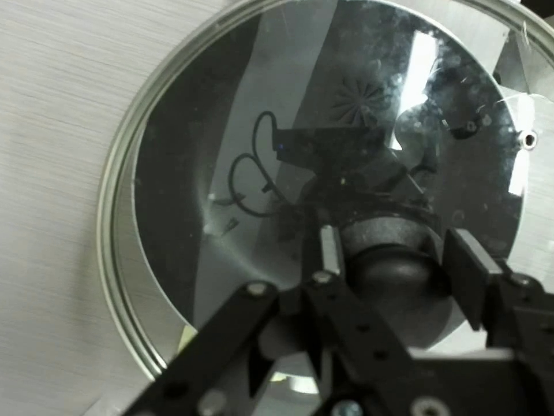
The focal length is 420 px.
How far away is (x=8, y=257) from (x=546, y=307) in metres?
0.446

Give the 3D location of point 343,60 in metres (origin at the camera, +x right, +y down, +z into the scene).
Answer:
(0.032, -0.070, 0.199)

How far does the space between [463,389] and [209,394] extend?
0.052m

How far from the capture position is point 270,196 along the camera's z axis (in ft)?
0.683

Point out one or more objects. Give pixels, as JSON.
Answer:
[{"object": "glass lid", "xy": [342, 162]}]

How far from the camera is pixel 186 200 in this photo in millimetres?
213

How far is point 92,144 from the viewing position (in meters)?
0.392

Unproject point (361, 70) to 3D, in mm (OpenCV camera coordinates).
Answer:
(40, -65, 198)

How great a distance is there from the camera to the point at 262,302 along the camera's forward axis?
114mm

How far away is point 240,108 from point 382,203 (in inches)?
3.23

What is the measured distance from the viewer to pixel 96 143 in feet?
1.285

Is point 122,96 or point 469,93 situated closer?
point 469,93

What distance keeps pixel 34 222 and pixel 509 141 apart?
399mm

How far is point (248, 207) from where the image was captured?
210 millimetres

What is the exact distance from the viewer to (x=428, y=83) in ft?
0.642

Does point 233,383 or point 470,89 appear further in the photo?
point 470,89

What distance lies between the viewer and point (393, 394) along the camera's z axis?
7.4cm

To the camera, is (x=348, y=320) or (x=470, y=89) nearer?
(x=348, y=320)
